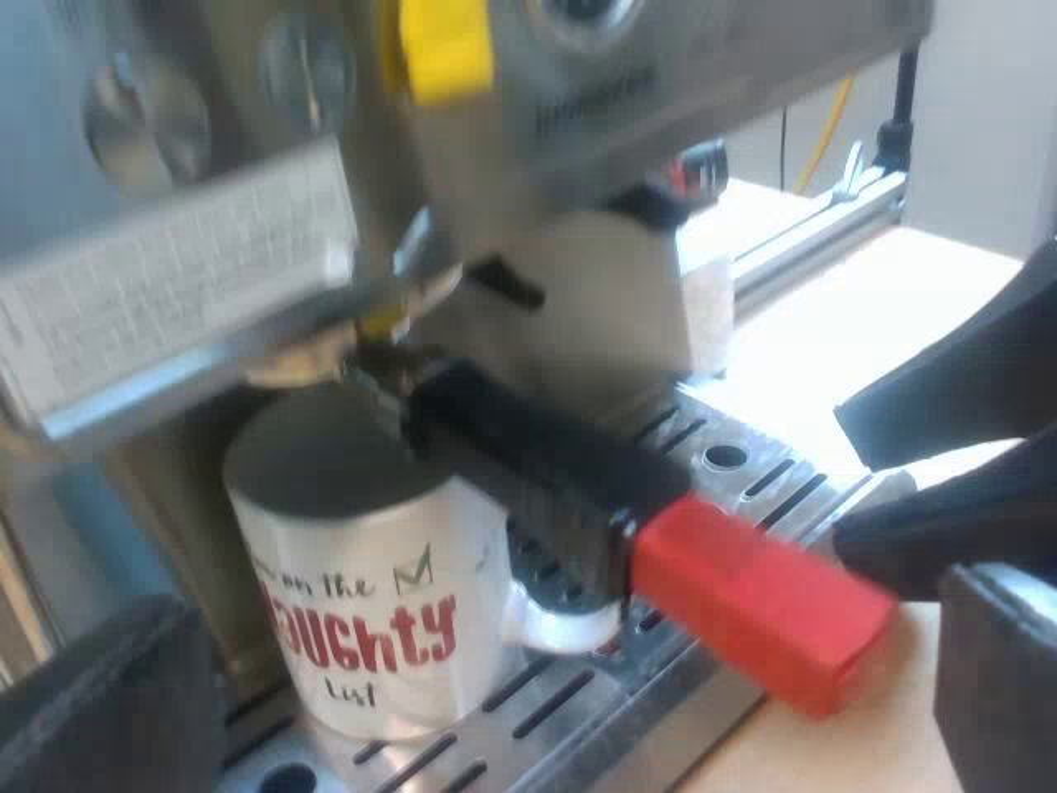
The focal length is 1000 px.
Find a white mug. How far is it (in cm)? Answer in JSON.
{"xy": [398, 607], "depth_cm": 29.3}
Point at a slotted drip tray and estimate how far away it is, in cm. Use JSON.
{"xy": [621, 717], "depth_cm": 32.9}
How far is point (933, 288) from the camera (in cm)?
64.9
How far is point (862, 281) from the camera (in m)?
0.663
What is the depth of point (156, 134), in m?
0.163
